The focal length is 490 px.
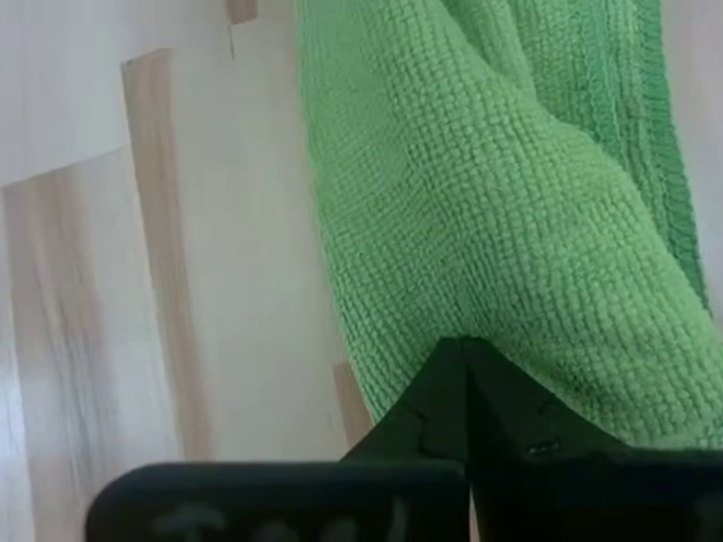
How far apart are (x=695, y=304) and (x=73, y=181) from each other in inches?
5.70

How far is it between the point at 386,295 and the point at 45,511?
0.310 ft

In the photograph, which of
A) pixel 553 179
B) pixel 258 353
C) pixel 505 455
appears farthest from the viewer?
pixel 258 353

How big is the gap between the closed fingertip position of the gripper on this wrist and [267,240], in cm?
5.0

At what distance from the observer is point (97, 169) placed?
128 mm

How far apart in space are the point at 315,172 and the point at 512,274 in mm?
50

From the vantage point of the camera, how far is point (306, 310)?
110mm

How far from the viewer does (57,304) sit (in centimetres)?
12.6

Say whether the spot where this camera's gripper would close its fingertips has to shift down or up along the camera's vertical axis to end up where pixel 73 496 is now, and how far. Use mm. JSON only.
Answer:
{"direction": "down", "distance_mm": 33}

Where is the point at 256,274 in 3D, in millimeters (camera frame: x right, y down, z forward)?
(-24, 1, 114)

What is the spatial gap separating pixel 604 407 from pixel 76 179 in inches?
5.24

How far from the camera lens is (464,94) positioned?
0.317ft

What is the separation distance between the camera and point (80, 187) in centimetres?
12.8

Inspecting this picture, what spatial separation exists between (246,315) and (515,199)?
6.4cm

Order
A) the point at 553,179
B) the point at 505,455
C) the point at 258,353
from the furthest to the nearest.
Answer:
the point at 258,353, the point at 553,179, the point at 505,455

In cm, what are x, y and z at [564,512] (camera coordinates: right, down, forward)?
(2.1, 2.5, 4.9)

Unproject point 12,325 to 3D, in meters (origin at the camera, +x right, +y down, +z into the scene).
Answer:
(-0.086, 0.014, 0.128)

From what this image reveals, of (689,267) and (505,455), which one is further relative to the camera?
(689,267)

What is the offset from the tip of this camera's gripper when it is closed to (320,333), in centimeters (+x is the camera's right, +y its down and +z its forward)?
(-3.0, -0.6, 0.1)

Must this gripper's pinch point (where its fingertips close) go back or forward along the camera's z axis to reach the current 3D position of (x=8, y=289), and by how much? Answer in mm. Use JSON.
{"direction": "forward", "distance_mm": 22}

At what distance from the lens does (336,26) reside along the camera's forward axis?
0.110 meters

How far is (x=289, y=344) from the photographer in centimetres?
11.0

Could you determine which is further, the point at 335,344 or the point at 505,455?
the point at 335,344

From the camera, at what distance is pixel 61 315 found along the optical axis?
0.125 metres

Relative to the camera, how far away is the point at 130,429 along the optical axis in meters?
0.117

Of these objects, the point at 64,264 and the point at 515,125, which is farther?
the point at 64,264

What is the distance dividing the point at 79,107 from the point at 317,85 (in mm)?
65
